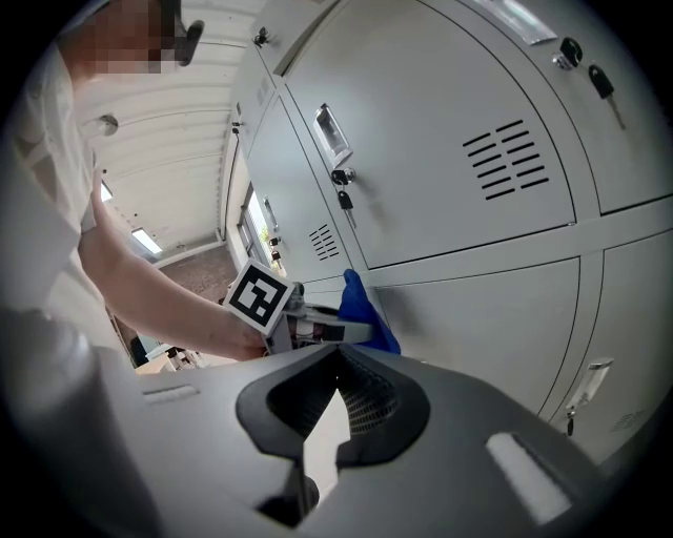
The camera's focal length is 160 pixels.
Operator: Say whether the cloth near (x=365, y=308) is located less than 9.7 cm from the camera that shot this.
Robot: No
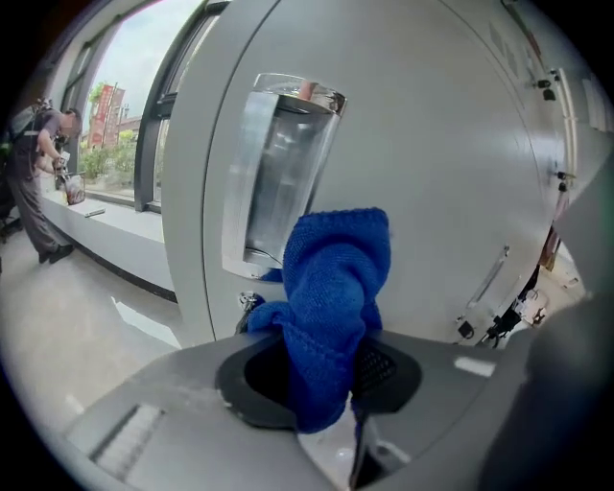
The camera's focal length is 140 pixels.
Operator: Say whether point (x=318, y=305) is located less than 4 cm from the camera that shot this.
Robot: No
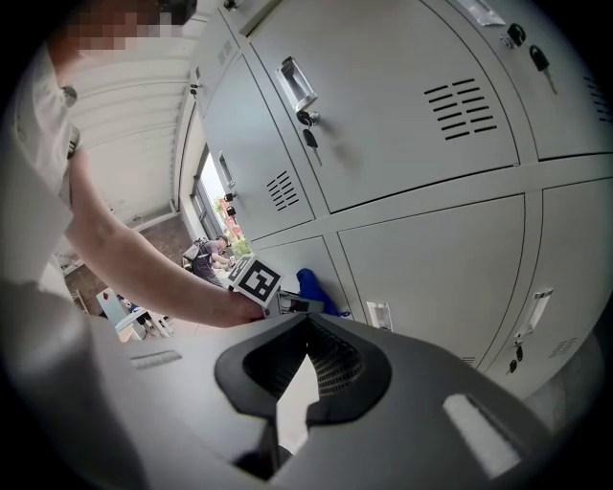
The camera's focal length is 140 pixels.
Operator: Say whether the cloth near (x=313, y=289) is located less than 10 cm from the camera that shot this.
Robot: No
